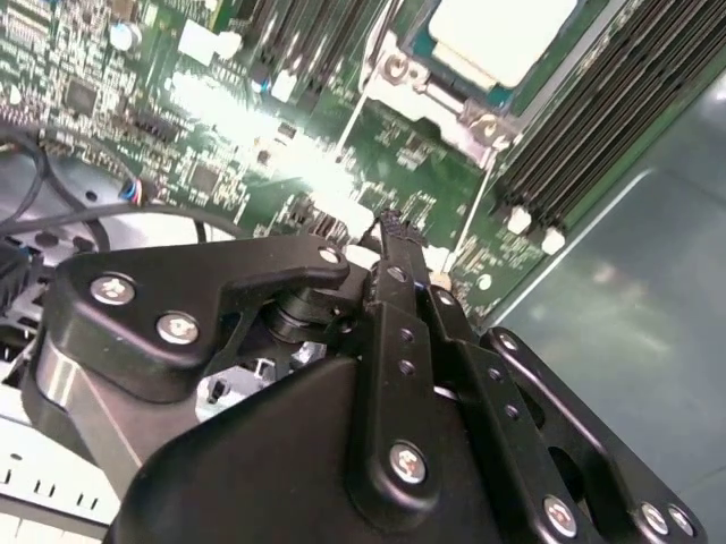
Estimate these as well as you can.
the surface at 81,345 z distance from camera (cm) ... 6
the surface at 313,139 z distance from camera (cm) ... 20
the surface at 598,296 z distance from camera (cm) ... 21
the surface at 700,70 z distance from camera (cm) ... 18
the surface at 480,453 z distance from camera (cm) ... 8
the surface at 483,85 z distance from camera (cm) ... 18
